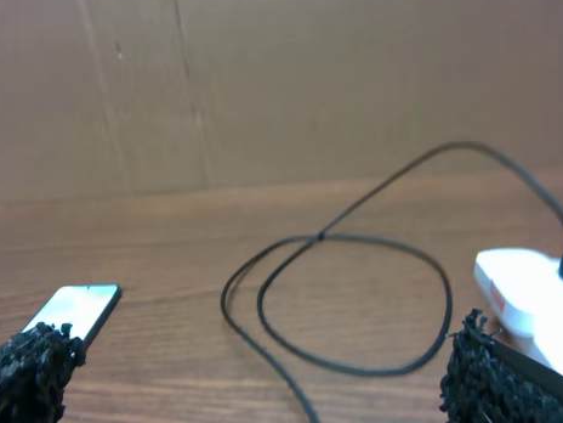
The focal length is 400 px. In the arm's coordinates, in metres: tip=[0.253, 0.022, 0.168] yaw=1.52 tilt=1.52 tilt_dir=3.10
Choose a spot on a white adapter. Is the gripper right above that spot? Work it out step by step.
White adapter: at (551, 309)
Spot straight below the gripper: below the image
Offset right in the image ≈ 0.182 m
Offset up in the image ≈ 0.139 m
Image right, in the arm's axes = (cos(yaw), sin(yaw)) = (cos(1.52), sin(1.52)) = (0.051, 0.999)
Image up, in the arm's axes = (-sin(yaw), cos(yaw)) = (-0.999, 0.051)
Move = offset right × image right + offset up × image up = 0.182 × (0.051, 0.999) + 0.139 × (-0.999, 0.051) = (-0.130, 0.189) m
Goal = tip + move = (0.253, 0.022) + (-0.130, 0.189) = (0.123, 0.211) m
Distance to move = √((-0.130)² + 0.189²) = 0.229 m
Lined up (within 0.02 m)? 0.229 ≥ 0.02, so no
